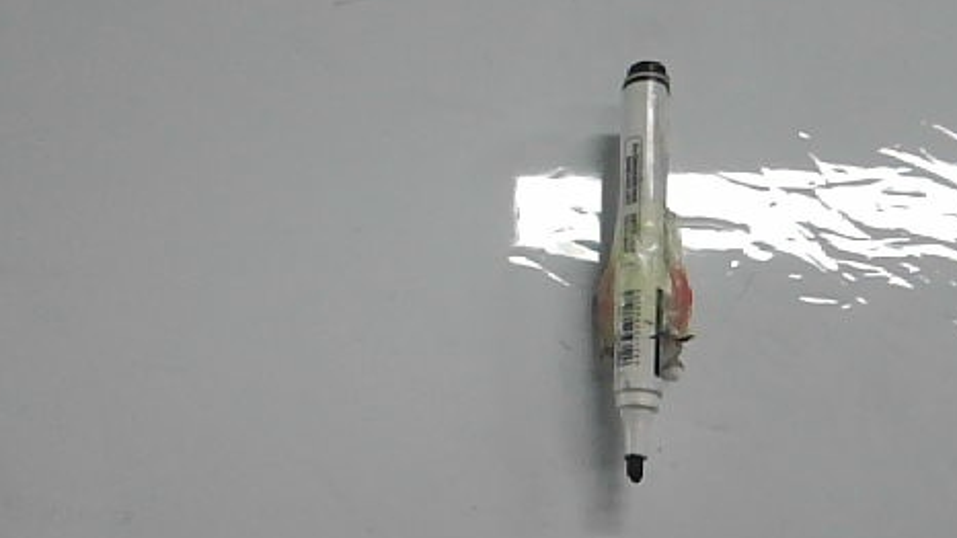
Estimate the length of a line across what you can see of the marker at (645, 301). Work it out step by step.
Physical size ≈ 12.8 cm
Opposite edges: (645, 62), (645, 460)
Apparent size = 460 − 62 = 398 px
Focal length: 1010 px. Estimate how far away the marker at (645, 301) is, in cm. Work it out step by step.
Distance = focal length × physical size ÷ apparent size = 1010 × 12.8 ÷ 398 = 32.5 cm
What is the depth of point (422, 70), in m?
0.353
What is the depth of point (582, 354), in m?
0.322
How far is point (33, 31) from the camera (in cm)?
34.9
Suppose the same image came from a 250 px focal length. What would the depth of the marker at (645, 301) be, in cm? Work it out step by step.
Distance = focal length × physical size ÷ apparent size = 250 × 12.8 ÷ 398 = 8.0 cm
